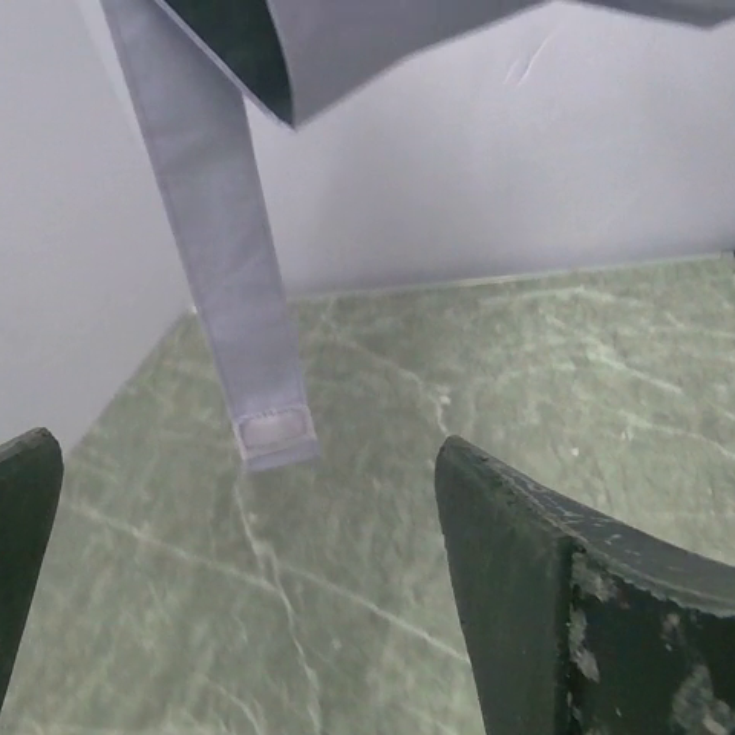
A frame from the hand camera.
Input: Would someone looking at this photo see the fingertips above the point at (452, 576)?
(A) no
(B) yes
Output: (B)
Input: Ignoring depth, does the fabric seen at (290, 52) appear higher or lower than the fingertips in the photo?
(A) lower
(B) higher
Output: (B)
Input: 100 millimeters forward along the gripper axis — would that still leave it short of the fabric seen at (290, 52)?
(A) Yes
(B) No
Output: (B)
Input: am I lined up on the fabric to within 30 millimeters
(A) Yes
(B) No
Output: (B)
